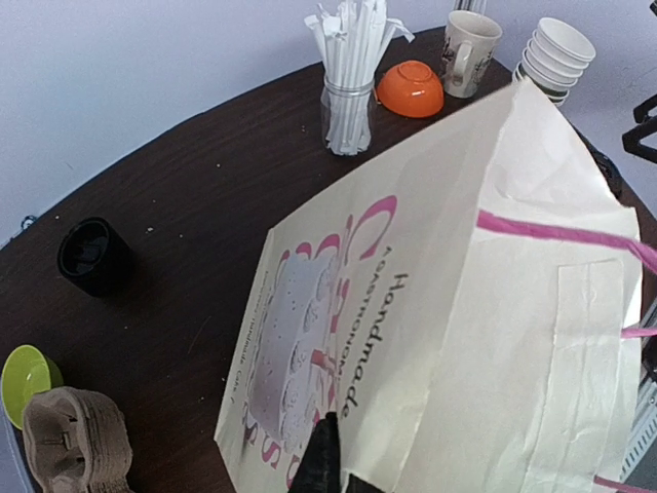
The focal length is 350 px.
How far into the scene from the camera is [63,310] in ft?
1.275

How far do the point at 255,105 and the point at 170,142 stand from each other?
0.155 meters

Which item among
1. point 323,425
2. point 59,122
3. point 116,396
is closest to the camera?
point 323,425

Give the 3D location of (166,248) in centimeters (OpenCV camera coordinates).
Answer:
(-23.2, -1.2, 42.9)

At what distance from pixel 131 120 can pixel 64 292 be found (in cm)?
29.3

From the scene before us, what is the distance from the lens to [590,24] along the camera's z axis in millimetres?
417

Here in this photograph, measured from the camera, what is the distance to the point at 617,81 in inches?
17.25

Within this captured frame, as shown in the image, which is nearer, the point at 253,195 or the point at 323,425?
the point at 323,425

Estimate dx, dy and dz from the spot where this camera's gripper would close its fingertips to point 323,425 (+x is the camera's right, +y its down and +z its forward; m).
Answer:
(-0.005, -0.008, -0.010)

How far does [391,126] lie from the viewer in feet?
1.687

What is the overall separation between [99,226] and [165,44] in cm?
28.4

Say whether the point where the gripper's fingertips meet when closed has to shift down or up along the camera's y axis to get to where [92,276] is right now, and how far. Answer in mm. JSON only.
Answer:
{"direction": "up", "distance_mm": 28}

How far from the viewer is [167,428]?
13.19 inches

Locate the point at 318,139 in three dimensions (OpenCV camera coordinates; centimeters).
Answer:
(-3.0, -17.8, 50.3)

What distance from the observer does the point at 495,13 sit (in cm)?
58.6

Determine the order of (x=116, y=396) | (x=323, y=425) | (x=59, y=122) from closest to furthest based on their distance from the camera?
(x=323, y=425) < (x=116, y=396) < (x=59, y=122)

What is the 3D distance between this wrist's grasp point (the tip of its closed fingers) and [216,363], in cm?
31.8

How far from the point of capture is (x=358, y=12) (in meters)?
0.294

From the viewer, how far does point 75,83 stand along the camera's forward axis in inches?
14.11

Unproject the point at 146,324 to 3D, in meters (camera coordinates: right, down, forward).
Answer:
(-0.243, 0.085, 0.386)

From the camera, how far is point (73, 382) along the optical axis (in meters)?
0.348

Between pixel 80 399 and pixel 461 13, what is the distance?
2.410 feet

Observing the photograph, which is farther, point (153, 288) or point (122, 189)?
point (122, 189)

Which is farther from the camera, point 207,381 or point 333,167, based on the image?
point 333,167

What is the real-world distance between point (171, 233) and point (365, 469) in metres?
0.447

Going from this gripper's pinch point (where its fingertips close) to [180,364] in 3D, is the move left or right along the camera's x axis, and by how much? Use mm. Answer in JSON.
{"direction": "left", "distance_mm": 189}

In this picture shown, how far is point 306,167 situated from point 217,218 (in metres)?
0.144
